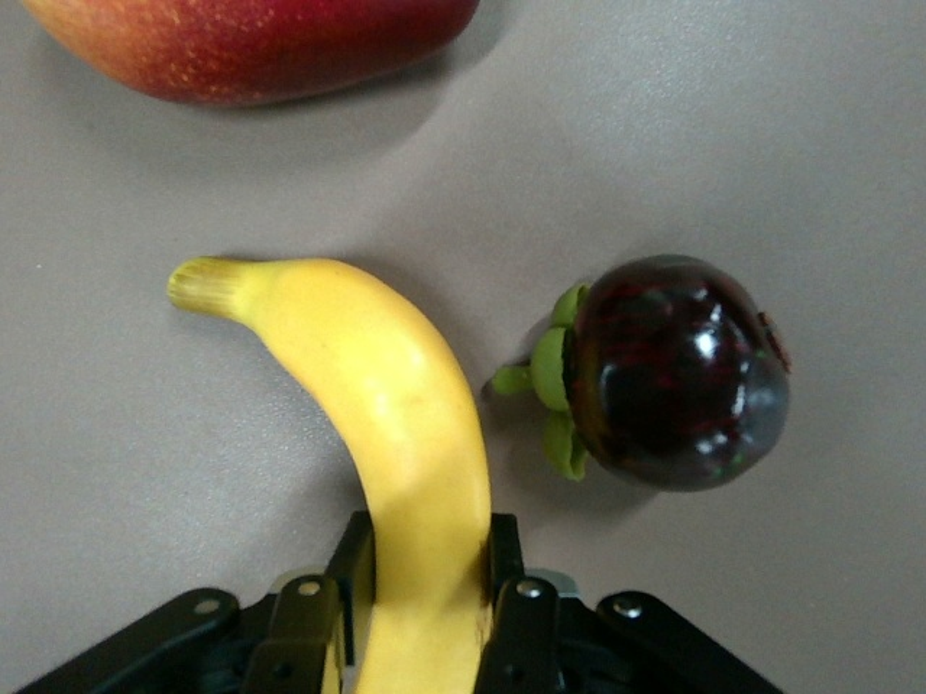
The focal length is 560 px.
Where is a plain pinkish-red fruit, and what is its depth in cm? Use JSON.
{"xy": [194, 51], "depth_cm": 13.4}
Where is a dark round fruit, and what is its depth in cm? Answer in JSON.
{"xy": [676, 375], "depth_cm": 12.7}
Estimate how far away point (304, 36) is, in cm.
13.5
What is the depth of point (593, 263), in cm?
17.8
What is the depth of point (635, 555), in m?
0.183
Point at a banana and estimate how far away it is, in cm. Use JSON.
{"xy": [368, 354], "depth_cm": 13.7}
